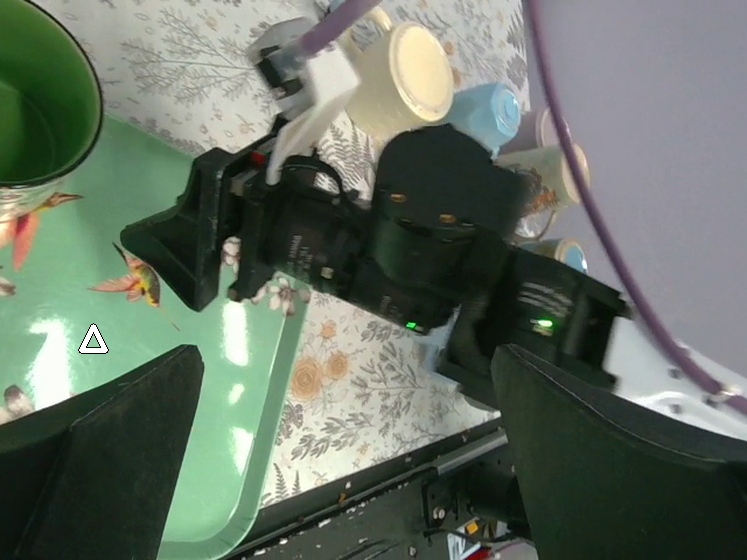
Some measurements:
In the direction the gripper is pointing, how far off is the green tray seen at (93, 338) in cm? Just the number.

12

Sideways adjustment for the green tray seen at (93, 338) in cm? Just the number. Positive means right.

-19

